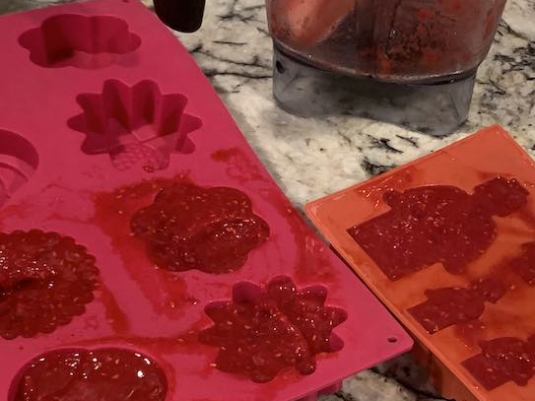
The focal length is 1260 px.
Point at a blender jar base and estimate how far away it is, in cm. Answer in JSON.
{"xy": [371, 97], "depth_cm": 73.9}
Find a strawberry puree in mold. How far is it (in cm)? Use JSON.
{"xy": [437, 227], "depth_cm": 63.7}
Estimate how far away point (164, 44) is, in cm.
68.2
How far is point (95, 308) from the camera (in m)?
0.569
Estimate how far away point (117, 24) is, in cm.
69.6
